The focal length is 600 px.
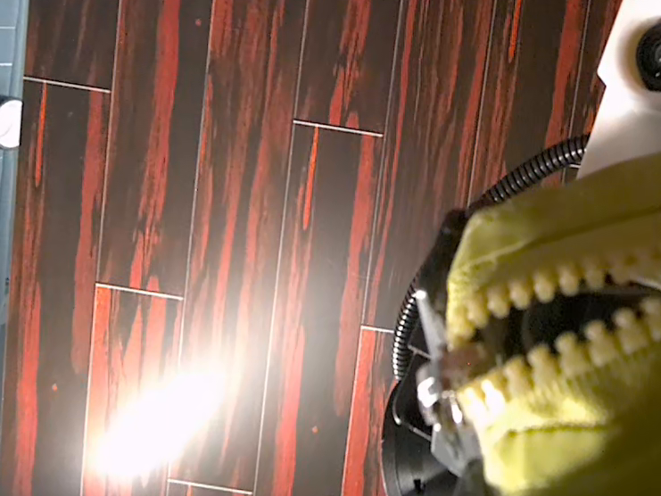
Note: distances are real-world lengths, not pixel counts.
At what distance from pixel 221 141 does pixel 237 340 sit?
23.9cm

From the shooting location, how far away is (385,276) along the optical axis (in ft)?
2.549

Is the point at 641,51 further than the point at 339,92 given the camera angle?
No

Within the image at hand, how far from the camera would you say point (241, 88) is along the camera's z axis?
0.775 meters

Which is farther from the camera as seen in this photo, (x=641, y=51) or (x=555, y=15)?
(x=555, y=15)

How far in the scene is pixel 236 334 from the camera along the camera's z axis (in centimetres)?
84.7

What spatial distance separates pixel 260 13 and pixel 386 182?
0.811ft

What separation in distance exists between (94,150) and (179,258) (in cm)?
16.4

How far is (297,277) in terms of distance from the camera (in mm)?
808

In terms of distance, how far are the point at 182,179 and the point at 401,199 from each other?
0.906ft

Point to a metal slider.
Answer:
(440, 387)

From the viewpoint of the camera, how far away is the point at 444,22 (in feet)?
2.255

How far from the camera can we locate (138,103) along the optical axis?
815 mm

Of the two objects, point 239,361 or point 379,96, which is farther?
point 239,361

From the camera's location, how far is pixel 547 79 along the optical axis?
66.8 cm

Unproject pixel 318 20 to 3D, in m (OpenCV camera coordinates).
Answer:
(-0.013, -0.260, 0.730)

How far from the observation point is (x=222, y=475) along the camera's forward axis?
89.5 cm

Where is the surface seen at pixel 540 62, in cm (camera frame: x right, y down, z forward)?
(24.9, -20.7, 66.6)
